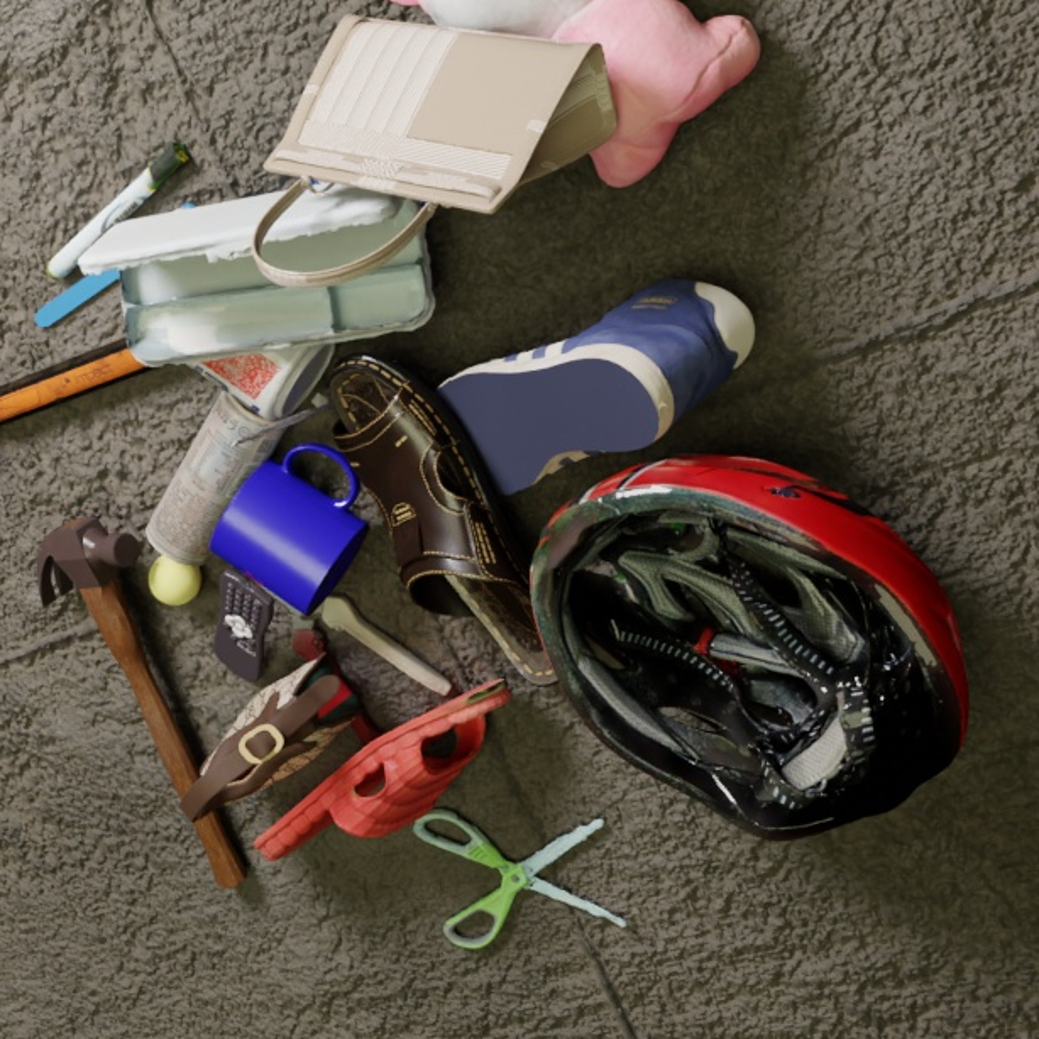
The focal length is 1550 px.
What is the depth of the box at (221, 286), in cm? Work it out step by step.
Edge pixels: (79, 262), (414, 212)
Real size across the view: about 21.0 cm
Apparent size = sqrt((414 - 79)^2 + (262 - 212)^2) = 339 px
Distance from the camera = focal length * real size / apparent size = 1550 * 21.0 / 339 = 96.0 cm
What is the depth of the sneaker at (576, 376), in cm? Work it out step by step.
Edge pixels: (473, 443), (754, 317)
Real size across the view: about 19.6 cm
Apparent size = sqrt((754 - 473)^2 + (443 - 317)^2) = 308 px
Distance from the camera = focal length * real size / apparent size = 1550 * 19.6 / 308 = 98.6 cm
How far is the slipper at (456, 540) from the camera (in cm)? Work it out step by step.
Edge pixels: (374, 357), (527, 680)
Real size across the view: about 23.9 cm
Apparent size = sqrt((527 - 374)^2 + (680 - 357)^2) = 357 px
Distance from the camera = focal length * real size / apparent size = 1550 * 23.9 / 357 = 103.8 cm
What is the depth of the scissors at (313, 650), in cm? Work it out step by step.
Edge pixels: (225, 731), (452, 689)
Real size across the view: about 17.1 cm
Apparent size = sqrt((452 - 225)^2 + (731 - 689)^2) = 231 px
Distance from the camera = focal length * real size / apparent size = 1550 * 17.1 / 231 = 114.7 cm
